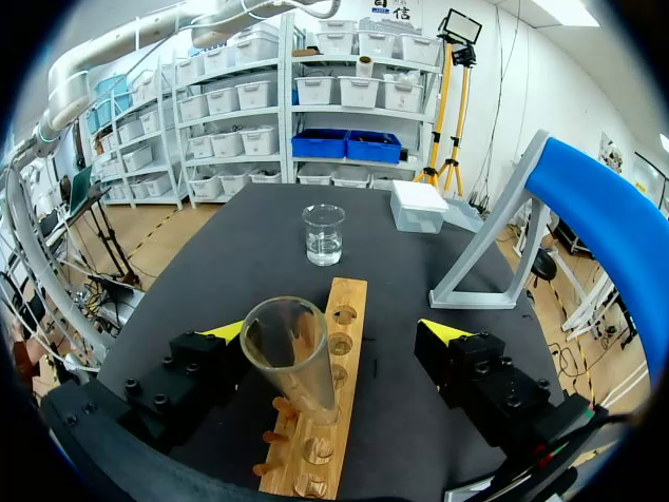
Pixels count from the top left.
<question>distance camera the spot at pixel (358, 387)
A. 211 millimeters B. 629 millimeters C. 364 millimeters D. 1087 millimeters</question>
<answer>A.</answer>
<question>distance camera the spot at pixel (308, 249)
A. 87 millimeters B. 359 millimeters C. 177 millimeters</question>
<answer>B.</answer>
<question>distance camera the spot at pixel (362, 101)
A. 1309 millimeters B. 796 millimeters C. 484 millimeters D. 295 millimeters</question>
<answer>A.</answer>
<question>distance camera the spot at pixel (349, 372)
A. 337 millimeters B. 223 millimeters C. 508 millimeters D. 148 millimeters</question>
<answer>D.</answer>
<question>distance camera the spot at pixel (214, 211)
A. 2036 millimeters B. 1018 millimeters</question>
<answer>A.</answer>
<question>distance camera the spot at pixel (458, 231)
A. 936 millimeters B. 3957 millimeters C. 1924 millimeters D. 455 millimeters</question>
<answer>D.</answer>
